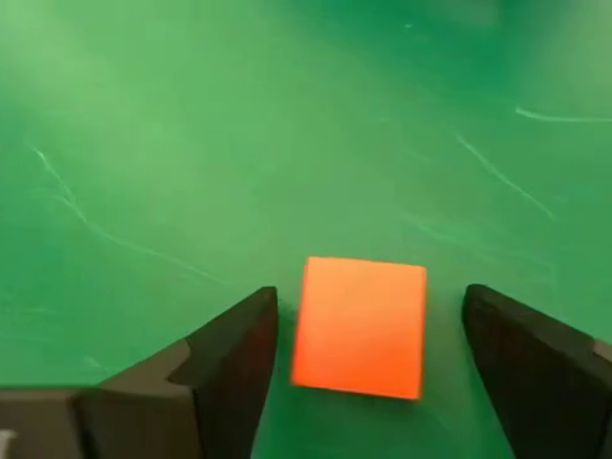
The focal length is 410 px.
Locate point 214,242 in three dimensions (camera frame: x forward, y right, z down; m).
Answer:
(0.123, -0.027, 0.004)

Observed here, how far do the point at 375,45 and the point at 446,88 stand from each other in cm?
3.0

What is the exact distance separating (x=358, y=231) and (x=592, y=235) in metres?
0.07

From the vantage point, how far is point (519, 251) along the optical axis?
11.0cm

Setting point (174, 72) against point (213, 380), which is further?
point (174, 72)

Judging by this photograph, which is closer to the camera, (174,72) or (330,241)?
(330,241)

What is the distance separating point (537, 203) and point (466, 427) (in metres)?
0.07

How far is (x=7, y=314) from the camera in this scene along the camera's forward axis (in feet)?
0.41

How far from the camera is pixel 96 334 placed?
119 millimetres

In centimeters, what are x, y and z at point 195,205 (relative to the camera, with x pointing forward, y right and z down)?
(12.8, -3.4, -0.7)

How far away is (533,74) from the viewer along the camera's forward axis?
0.13 metres

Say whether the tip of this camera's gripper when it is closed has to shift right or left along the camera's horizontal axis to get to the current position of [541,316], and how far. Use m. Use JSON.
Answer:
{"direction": "right", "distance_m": 0.031}

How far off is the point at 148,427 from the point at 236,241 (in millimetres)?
78

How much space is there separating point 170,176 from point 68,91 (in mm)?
55

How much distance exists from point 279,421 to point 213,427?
0.146ft

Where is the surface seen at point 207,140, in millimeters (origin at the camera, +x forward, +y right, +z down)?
(135, -32, -29)

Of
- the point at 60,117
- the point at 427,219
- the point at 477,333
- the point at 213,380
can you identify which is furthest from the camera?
the point at 60,117

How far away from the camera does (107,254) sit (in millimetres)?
126

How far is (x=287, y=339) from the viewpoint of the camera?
0.361 ft

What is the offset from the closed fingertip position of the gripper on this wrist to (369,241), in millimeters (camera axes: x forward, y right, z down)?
(8, 1, -15)

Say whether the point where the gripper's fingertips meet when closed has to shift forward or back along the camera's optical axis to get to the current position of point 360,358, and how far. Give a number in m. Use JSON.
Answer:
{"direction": "back", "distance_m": 0.020}

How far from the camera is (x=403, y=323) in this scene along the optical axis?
8.9 centimetres

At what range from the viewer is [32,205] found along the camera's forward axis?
13.6cm

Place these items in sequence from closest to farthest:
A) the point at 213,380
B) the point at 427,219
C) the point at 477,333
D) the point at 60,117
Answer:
1. the point at 213,380
2. the point at 477,333
3. the point at 427,219
4. the point at 60,117

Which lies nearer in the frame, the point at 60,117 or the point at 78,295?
the point at 78,295

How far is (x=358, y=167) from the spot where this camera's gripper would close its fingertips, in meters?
0.04

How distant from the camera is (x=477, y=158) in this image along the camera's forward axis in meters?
0.12
